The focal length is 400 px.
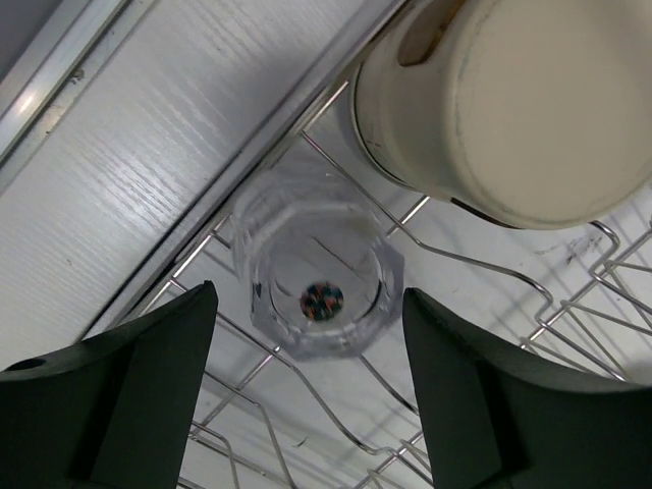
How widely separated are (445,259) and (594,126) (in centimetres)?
14.2

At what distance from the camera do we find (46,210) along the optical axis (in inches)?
7.42

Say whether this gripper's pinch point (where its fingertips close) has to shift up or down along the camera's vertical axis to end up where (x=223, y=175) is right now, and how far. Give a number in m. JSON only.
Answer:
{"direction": "up", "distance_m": 0.052}

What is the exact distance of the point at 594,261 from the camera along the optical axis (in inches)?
9.61

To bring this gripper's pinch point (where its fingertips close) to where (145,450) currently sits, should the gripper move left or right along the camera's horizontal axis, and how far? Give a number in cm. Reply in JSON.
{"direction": "left", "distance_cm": 3.6}

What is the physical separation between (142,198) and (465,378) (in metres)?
0.17

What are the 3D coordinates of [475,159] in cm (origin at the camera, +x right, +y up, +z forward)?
(3.4, 2.0, 9.0)

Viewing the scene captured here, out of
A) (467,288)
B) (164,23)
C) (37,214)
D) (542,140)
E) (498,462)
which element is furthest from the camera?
(467,288)

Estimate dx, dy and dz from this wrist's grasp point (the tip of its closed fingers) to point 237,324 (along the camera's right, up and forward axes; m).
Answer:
(-0.043, -0.026, 0.075)

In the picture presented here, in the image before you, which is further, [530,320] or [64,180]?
[530,320]

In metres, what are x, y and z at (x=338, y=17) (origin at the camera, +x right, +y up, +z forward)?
(0.006, 0.102, 0.176)

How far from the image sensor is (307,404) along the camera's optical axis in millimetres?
253

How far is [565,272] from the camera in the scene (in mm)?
244

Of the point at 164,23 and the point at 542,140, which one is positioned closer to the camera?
the point at 542,140

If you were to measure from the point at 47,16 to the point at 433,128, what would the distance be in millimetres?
171

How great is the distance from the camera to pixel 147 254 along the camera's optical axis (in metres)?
0.20

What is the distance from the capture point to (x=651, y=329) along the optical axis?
27.3 centimetres

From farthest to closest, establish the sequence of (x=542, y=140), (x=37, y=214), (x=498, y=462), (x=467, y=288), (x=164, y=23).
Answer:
(x=467, y=288), (x=37, y=214), (x=164, y=23), (x=542, y=140), (x=498, y=462)

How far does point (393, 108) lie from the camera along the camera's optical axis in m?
0.12

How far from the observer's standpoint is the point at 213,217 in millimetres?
201

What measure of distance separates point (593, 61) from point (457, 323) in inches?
2.66

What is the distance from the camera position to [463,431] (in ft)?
0.28

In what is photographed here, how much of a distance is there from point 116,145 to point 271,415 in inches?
7.08

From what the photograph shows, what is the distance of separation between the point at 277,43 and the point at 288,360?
6.72 inches

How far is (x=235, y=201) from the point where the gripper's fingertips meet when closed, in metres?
0.07

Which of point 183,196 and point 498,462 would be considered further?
point 183,196

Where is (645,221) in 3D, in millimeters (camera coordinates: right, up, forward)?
(194, 15, 239)
